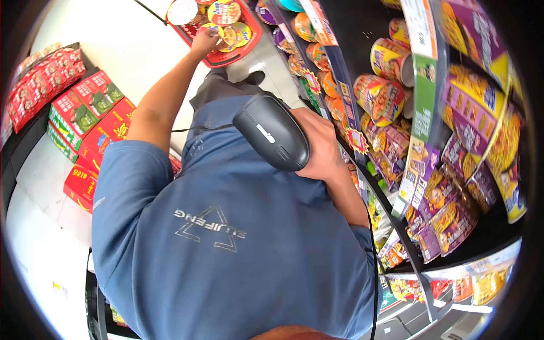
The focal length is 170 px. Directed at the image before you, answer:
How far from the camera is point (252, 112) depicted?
19.1 centimetres

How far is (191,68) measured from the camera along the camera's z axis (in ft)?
1.129

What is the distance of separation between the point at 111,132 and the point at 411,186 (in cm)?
135.3

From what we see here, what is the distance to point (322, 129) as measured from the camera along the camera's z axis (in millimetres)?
216

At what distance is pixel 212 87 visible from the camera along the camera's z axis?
0.452m

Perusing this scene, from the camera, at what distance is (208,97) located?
435 millimetres

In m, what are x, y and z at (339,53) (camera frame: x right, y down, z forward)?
(0.191, -0.291, 0.354)

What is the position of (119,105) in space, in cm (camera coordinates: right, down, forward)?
(-96.2, -39.2, 79.0)

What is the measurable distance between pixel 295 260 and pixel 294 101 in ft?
3.995

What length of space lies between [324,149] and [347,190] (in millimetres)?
126

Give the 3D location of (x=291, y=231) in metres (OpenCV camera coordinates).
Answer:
(0.030, 0.076, 0.187)

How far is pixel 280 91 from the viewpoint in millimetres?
1170

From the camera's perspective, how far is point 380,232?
1004 mm

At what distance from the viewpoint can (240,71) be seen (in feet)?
3.262

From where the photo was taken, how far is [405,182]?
0.328 metres

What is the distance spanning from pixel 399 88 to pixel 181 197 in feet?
1.754

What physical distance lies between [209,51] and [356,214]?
0.532m
